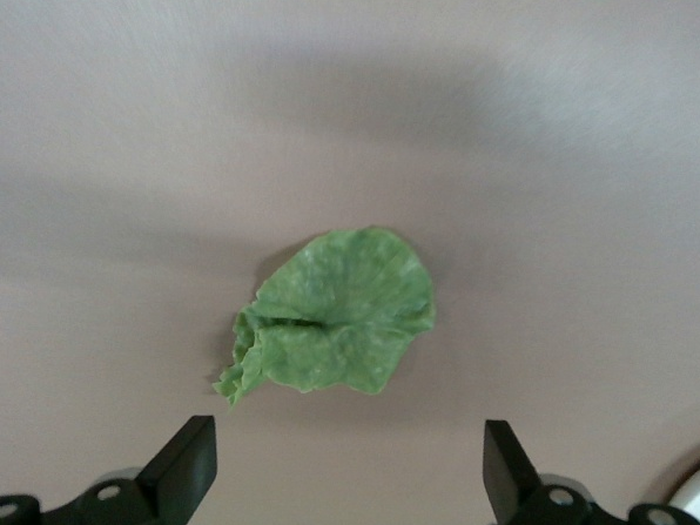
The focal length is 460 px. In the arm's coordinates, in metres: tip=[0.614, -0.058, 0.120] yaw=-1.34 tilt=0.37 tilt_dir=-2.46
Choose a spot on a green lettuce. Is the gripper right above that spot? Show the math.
Green lettuce: at (335, 318)
Spot straight below the gripper: (327, 292)
Gap right in the image ≈ 0.004 m
Gap up in the image ≈ -0.019 m
Image right, in the arm's axes = (cos(yaw), sin(yaw)) = (cos(-1.34), sin(-1.34)) = (0.229, -0.973)
Image up, in the arm's axes = (-sin(yaw), cos(yaw)) = (0.973, 0.229)
Move = gap right × image right + gap up × image up = 0.004 × (0.229, -0.973) + (-0.019) × (0.973, 0.229) = (-0.018, -0.008) m
Goal = tip + move = (0.614, -0.058) + (-0.018, -0.008) = (0.596, -0.066) m
Length of the move = √((-0.018)² + (-0.008)²) = 0.01970 m
Lined up (within 0.02 m)? 0.01970 < 0.02, so yes
